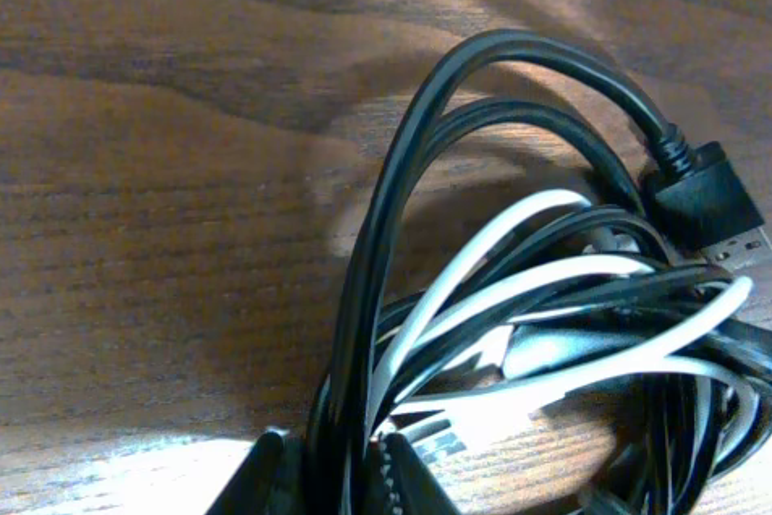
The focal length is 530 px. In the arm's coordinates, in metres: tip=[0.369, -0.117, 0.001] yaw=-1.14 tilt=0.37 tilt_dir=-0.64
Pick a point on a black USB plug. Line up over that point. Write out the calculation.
Black USB plug: at (704, 211)
Going straight down, the gripper lands at: (330, 463)
Gap right in the picture ≈ 0.078 m
Gap up in the picture ≈ 0.042 m
Picture right, in the arm's axes = (cos(yaw), sin(yaw)) = (cos(-1.14), sin(-1.14)) = (0.418, -0.909)
Picture up, in the arm's axes = (-sin(yaw), cos(yaw)) = (0.909, 0.418)
Move = gap right × picture right + gap up × picture up = 0.078 × (0.418, -0.909) + 0.042 × (0.909, 0.418) = (0.071, -0.053) m
Goal = tip + move = (0.369, -0.117) + (0.071, -0.053) = (0.440, -0.170) m
Length of the move = √(0.071² + (-0.053)²) = 0.089 m
Lined up before the move (within 0.02 m)? 0.089 ≥ 0.02, so no
